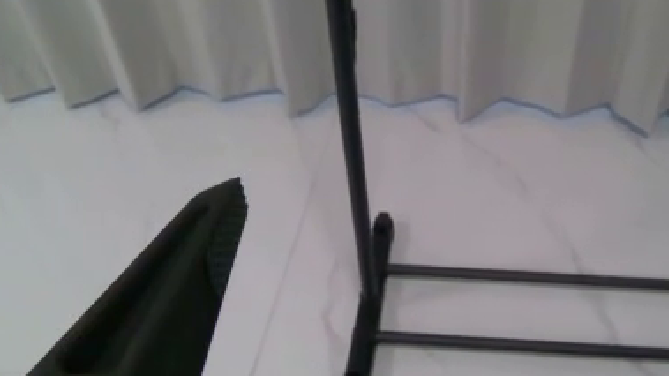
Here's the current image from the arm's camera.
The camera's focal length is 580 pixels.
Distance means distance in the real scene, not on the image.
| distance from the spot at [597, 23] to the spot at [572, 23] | 58 mm |
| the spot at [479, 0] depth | 1159 mm |
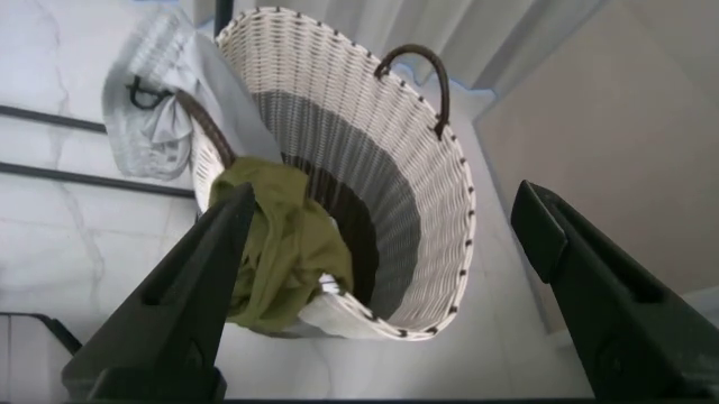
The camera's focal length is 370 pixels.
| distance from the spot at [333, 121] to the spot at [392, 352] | 525 mm |
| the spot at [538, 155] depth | 1084 mm |
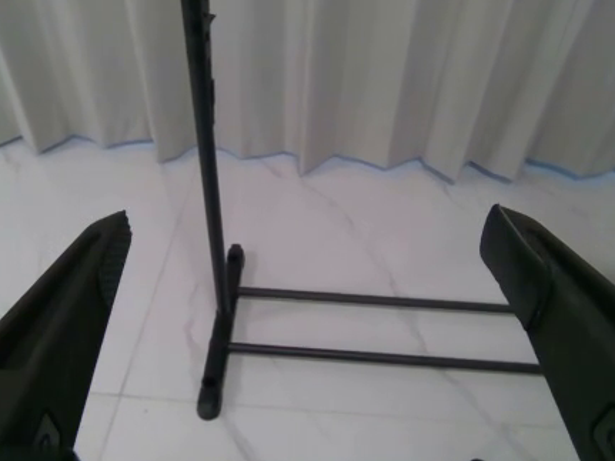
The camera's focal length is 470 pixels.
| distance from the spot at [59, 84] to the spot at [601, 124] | 1493 mm |
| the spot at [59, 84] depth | 1250 mm |
